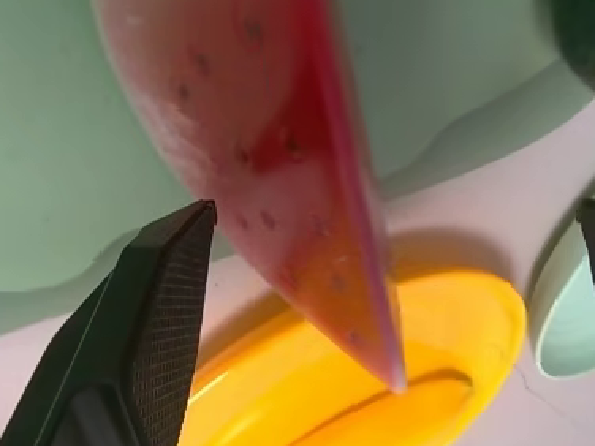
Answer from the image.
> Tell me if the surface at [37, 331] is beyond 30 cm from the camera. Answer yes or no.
no
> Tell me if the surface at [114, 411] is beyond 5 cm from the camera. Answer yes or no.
yes
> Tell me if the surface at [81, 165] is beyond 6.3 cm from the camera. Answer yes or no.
yes
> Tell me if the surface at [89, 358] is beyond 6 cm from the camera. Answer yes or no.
yes
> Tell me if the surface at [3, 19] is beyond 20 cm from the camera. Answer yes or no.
no
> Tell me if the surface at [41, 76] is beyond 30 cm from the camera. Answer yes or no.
no
